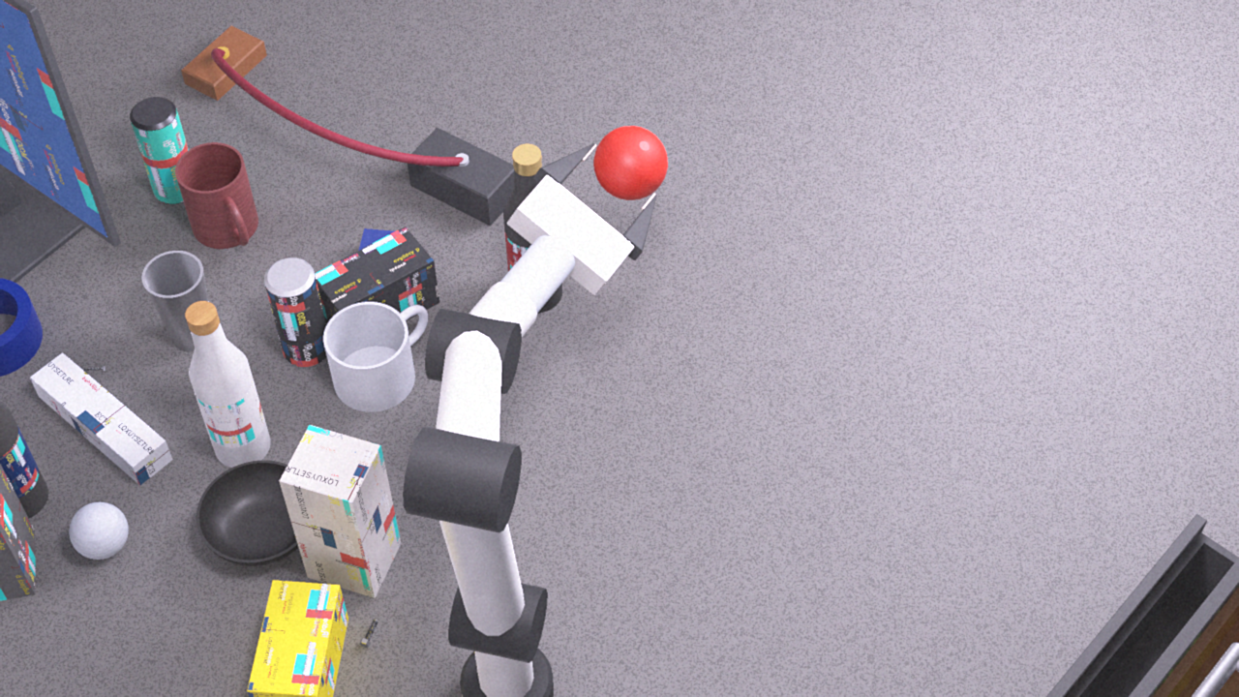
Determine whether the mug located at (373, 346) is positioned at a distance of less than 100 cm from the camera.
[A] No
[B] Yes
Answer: [A] No
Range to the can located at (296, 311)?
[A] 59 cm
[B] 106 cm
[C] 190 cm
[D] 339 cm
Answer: [C] 190 cm
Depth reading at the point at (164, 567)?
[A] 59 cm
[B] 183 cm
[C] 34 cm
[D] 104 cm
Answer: [B] 183 cm
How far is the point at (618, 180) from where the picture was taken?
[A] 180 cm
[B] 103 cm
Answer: [A] 180 cm
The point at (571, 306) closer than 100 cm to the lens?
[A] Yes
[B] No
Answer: [B] No
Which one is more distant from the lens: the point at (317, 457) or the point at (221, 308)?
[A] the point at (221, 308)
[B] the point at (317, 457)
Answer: [A] the point at (221, 308)
